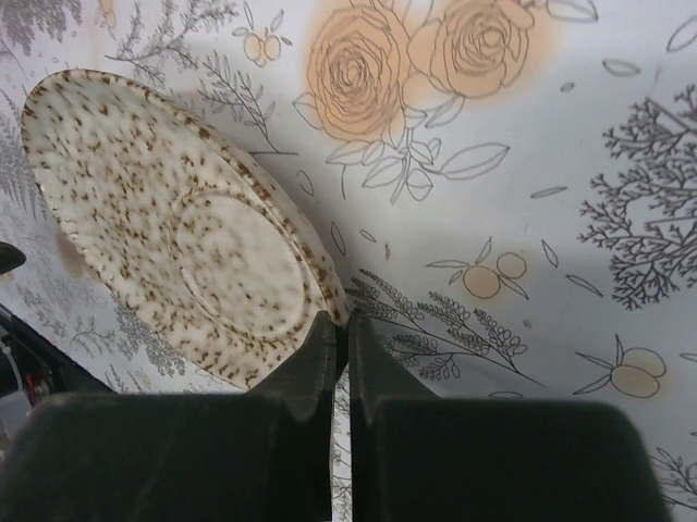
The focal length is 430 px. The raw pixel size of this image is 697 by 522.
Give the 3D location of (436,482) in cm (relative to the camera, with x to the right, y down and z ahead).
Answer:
(0.6, 1.5, 3.0)

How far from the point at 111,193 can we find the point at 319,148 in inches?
3.74

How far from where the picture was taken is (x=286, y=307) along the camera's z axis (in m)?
0.160

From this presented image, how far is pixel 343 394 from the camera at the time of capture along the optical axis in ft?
0.272

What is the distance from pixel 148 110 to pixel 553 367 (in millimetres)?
155

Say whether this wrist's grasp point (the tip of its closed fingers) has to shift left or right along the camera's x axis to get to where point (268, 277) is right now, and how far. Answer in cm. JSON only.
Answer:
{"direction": "left", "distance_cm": 2.8}

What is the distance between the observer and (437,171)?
13.0cm

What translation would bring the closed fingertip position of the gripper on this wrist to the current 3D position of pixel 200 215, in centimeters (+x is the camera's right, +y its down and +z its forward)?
(-5.4, -3.8, 1.1)

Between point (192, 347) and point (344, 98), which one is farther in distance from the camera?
point (192, 347)

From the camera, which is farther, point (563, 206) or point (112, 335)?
point (112, 335)

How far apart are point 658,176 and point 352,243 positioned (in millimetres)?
93

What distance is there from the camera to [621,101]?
3.88 inches

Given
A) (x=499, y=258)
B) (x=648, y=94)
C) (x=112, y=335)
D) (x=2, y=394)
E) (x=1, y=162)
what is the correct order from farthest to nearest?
(x=2, y=394) → (x=1, y=162) → (x=112, y=335) → (x=499, y=258) → (x=648, y=94)

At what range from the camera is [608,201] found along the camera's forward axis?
0.106 metres

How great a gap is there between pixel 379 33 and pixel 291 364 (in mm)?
101

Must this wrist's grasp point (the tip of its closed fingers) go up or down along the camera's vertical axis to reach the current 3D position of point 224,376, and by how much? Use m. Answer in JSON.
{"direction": "down", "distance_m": 0.029}

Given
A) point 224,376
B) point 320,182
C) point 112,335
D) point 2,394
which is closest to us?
point 320,182

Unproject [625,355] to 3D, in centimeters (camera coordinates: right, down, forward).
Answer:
(7.4, 2.4, 11.3)

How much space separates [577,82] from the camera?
0.102m

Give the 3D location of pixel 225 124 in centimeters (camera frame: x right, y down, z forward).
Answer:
(-5.2, -6.0, 18.0)

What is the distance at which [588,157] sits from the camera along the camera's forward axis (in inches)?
4.15

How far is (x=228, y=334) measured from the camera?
184mm

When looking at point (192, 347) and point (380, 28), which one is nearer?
point (380, 28)

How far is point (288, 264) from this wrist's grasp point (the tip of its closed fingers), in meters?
0.028

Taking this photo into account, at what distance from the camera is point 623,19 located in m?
0.094

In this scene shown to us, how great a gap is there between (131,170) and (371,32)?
10.6cm

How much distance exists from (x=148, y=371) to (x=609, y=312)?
28.5cm
